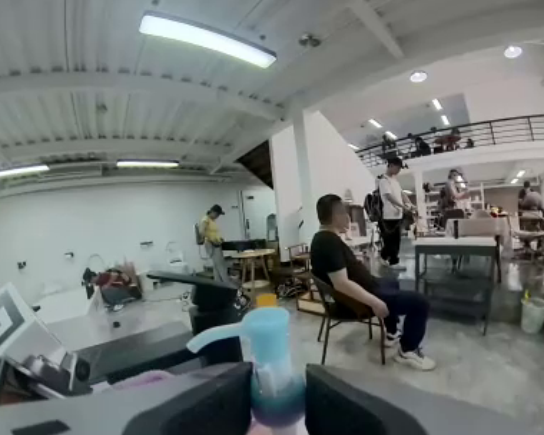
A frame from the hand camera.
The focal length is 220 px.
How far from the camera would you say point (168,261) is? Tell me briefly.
About 16.7 feet from the camera.
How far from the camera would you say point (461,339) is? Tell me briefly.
About 3.9 feet from the camera.
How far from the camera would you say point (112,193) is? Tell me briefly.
About 14.6 feet from the camera.
